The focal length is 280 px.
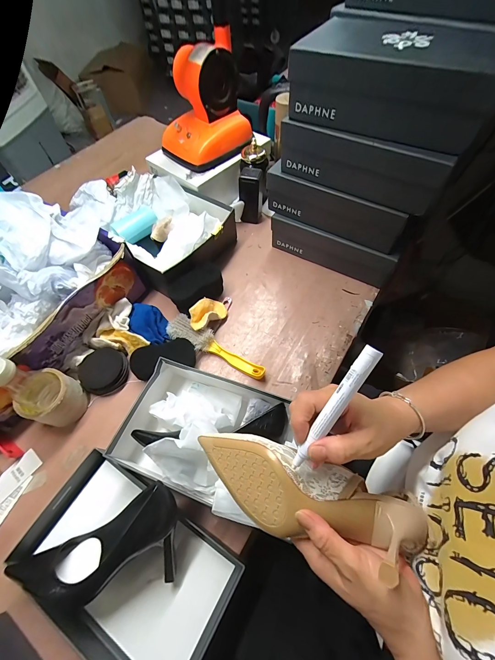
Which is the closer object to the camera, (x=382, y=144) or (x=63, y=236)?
(x=382, y=144)

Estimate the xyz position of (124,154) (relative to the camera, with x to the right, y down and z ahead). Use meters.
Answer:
(-0.465, -0.664, 1.045)

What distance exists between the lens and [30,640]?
38.4 centimetres

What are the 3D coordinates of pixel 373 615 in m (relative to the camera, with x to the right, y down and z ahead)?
(0.101, 0.228, 0.220)

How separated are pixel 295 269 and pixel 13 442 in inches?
27.23

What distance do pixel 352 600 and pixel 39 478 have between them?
0.520 m

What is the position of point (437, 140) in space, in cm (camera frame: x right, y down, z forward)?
(28.0, -27.9, 40.5)

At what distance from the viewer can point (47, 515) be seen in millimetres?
438

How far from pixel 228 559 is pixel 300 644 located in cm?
13.0

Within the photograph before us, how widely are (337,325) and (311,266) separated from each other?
7.17 inches

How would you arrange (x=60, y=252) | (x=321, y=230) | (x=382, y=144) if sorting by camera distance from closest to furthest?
(x=382, y=144) → (x=60, y=252) → (x=321, y=230)

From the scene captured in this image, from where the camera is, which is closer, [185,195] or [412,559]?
[412,559]

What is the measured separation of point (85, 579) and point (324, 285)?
0.662 metres

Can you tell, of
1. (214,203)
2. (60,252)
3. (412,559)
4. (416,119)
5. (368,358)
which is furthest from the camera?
(214,203)

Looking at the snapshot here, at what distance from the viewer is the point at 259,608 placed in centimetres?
38.1

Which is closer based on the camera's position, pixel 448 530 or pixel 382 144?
pixel 448 530

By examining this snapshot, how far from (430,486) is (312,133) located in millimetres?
551

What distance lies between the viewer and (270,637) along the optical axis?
0.362m

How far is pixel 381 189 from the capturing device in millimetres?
488

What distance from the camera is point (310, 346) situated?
0.577 metres

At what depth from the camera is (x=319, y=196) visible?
0.553 meters

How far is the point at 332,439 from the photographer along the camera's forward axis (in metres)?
0.243

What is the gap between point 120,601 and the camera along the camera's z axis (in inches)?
15.60
